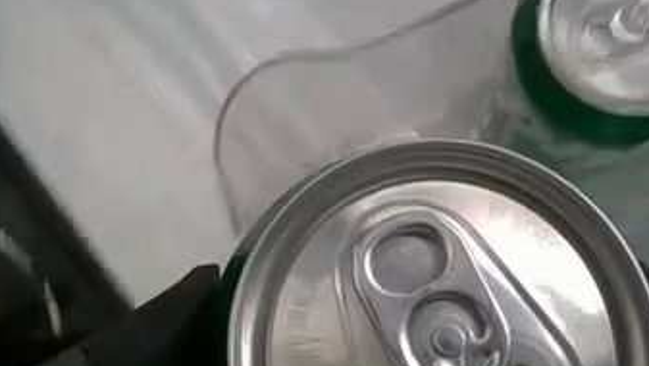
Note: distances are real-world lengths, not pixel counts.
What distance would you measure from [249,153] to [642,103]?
7.73 inches

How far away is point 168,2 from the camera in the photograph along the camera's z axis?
0.337 metres

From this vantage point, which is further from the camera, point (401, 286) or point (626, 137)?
point (626, 137)

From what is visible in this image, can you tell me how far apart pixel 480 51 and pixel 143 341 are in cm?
26.9

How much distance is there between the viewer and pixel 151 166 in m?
0.328

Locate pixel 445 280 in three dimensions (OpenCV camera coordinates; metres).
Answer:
(0.017, 0.013, 0.085)

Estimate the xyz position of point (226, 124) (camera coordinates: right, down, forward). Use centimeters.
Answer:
(-5.0, -3.0, 32.5)

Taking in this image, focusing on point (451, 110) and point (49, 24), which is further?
point (49, 24)

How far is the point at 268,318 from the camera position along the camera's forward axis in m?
0.086

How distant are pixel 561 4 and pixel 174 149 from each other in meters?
0.211

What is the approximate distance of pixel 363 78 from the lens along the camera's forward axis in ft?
1.042

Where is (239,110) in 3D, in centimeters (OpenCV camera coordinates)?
(-4.3, -3.7, 32.5)

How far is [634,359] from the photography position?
0.266 feet

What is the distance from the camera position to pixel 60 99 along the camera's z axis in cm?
33.9

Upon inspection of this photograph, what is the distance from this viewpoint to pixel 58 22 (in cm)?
34.4

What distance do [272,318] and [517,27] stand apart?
0.142 m

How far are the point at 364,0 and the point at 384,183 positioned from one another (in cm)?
24.9

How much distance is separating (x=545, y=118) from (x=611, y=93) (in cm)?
2.3

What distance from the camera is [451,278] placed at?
8.5cm

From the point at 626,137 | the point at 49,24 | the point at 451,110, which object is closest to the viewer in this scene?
the point at 626,137

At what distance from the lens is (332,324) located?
85mm

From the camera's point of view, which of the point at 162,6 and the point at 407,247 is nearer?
the point at 407,247

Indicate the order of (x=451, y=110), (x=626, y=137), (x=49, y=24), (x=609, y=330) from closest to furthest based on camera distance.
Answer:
(x=609, y=330) → (x=626, y=137) → (x=451, y=110) → (x=49, y=24)
